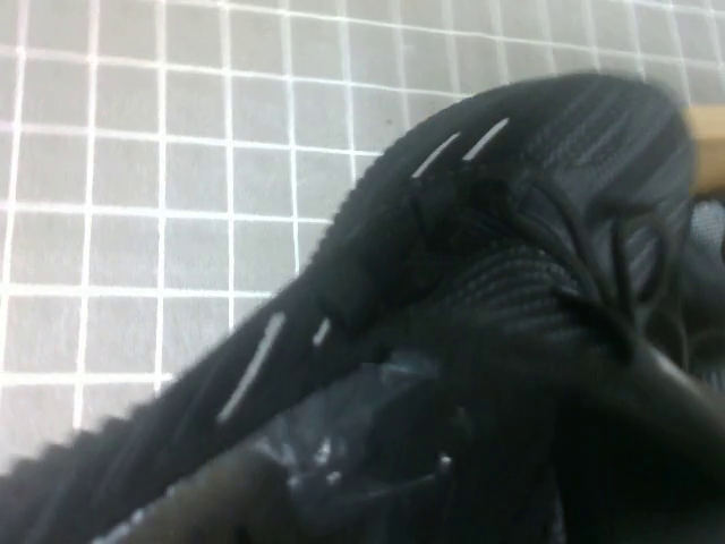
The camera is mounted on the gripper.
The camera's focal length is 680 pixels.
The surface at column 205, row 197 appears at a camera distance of 41 centimeters.
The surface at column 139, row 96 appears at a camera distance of 41 centimeters.
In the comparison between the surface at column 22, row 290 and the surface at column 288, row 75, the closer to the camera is the surface at column 22, row 290.
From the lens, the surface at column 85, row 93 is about 40 centimeters away.
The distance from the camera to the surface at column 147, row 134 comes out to 41 centimeters.
